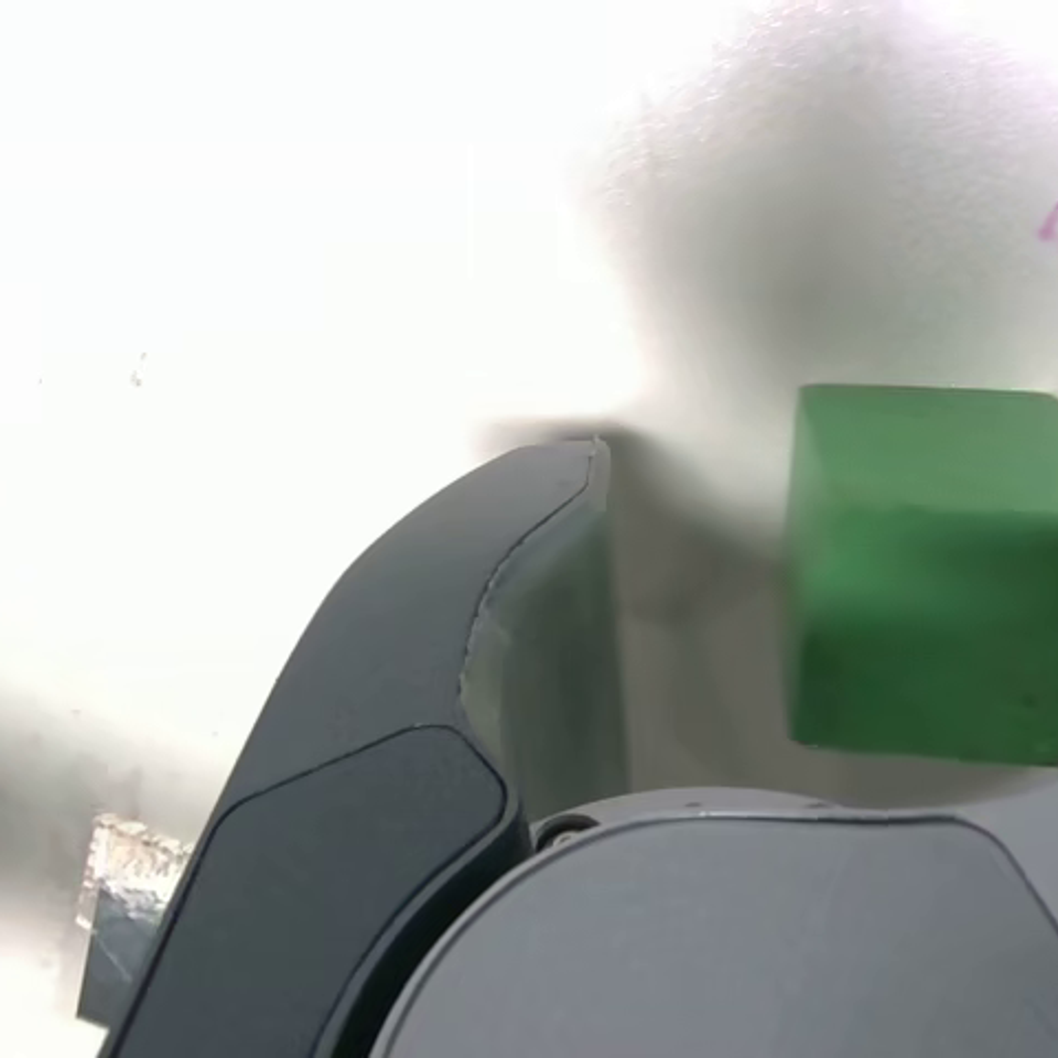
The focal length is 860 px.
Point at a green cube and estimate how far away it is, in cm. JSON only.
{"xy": [973, 585], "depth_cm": 10.5}
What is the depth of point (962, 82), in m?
0.114
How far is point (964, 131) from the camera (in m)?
0.117
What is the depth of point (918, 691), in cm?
11.4
